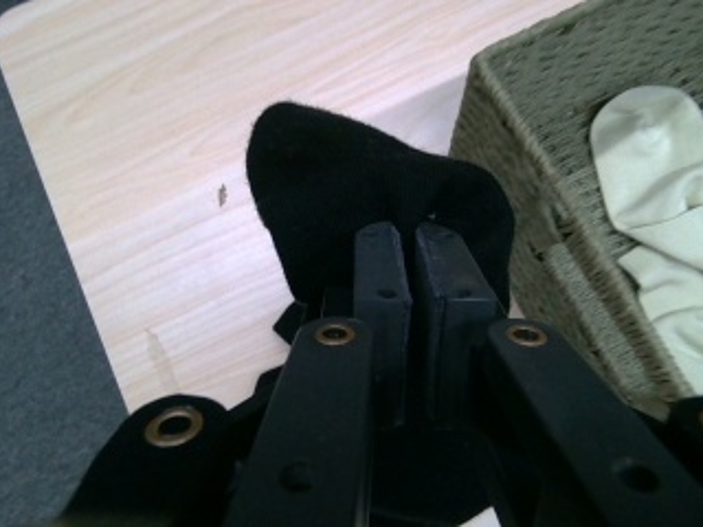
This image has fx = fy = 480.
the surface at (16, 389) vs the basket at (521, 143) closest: The basket at (521, 143).
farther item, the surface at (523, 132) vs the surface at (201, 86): The surface at (201, 86).
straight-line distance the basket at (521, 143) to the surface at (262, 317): 19.4 centimeters.
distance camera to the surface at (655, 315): 29.2 centimeters.
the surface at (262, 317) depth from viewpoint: 31.8 centimeters.
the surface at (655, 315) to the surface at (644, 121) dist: 13.0 centimeters.
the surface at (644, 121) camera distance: 31.3 centimeters.
